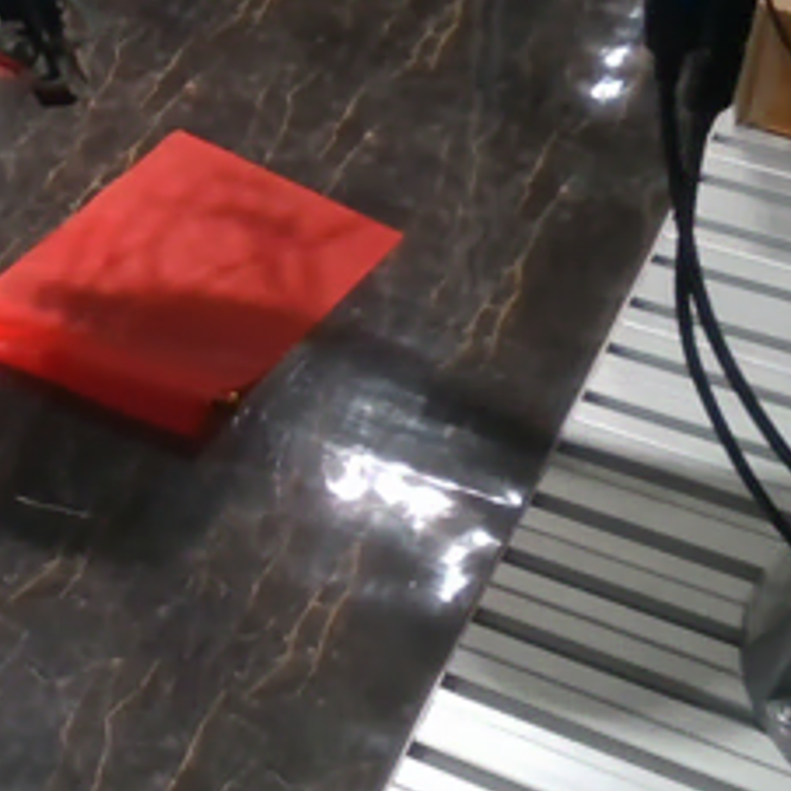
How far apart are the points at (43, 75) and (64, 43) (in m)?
0.023
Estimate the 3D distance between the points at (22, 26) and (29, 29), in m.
0.005
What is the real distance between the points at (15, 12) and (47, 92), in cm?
5.1
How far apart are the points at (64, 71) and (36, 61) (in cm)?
3.3
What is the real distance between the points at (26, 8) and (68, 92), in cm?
5.8
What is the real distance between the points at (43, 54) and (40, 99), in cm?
2.6
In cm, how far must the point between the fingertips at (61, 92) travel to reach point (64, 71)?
1.1
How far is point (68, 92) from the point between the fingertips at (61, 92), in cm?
1.7
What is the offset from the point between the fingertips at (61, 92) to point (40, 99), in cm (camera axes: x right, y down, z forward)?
-0.8, 0.7, -1.7
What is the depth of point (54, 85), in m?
0.813
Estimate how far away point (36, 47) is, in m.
0.788
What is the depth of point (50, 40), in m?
0.814
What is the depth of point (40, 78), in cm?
80.4
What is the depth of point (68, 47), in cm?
81.8
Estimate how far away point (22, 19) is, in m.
0.775
